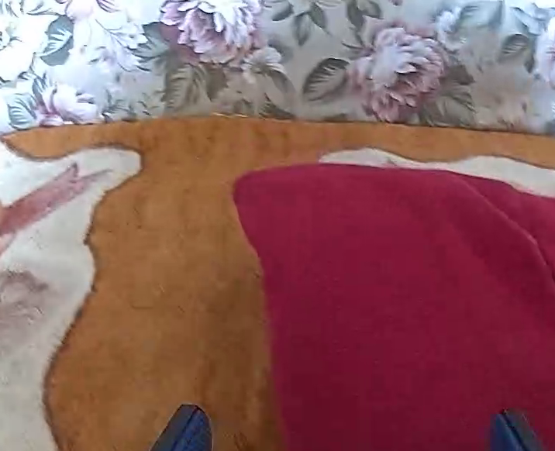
Prompt: Estimate how far from the lens the point at (190, 268) is. Report lengths in m. Just the number.
Response: 0.261

Prompt: Quick one: depth of the folded red garment at (431, 352)? Report lengths in m. Just the number.
Response: 0.146

Prompt: What depth would a depth sensor at the camera report for the point at (22, 156)? Report lengths in m. Just the number.
Response: 0.345

Prompt: The plush orange blanket at (168, 290) — depth? Report lengths in m. Just the number.
Response: 0.250

Prompt: What's the distance from my viewpoint to the point at (510, 334)? Report lengths in m. Just the number.
Response: 0.150

Prompt: Looking at this photo, what's the depth of the point at (194, 322)? Report lengths in m. Just the number.
Response: 0.234

Prompt: Which has the lower depth value, the point at (422, 103) or the point at (267, 235)?
Response: point at (267, 235)

